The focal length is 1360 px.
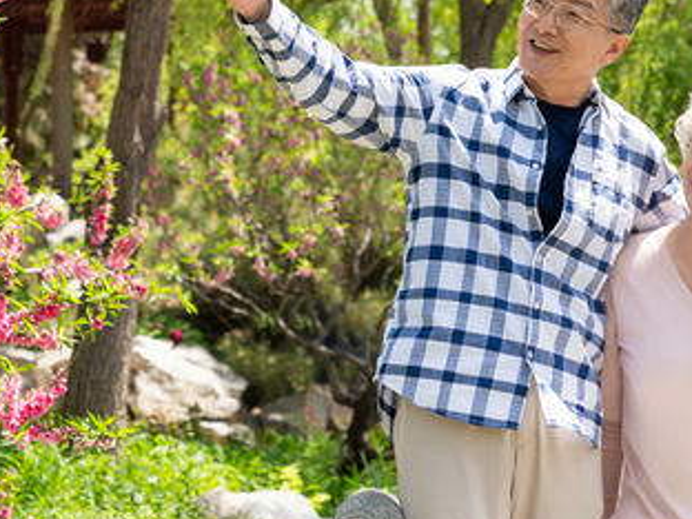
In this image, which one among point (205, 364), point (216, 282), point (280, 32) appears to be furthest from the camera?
point (205, 364)

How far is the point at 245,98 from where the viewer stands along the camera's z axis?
653 cm

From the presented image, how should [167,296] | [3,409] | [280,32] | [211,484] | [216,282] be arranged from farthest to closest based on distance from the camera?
[216,282] > [211,484] > [167,296] > [3,409] > [280,32]

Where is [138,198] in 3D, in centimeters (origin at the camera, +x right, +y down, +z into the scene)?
(-80, -24, 525)

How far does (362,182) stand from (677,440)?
4558mm

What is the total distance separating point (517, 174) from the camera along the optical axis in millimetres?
2043

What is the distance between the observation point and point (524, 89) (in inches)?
82.8

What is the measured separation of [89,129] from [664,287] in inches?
449

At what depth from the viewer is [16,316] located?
3064mm

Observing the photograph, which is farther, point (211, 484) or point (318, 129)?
point (318, 129)

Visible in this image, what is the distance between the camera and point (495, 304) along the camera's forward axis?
6.52 feet

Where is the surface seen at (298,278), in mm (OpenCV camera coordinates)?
(-235, 92, 6749)

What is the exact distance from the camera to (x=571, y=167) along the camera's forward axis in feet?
6.87

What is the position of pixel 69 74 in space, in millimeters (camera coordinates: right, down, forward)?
(-2125, -1429, 10482)

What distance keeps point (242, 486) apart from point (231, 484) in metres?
0.09

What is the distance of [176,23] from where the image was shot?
24.5 feet

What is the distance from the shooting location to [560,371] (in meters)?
2.02

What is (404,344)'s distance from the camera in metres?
2.00

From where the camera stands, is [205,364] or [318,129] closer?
[318,129]

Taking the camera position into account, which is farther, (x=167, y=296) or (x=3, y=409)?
(x=167, y=296)

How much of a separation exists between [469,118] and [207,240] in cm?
591

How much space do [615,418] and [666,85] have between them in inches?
179

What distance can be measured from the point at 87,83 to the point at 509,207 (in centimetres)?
1235
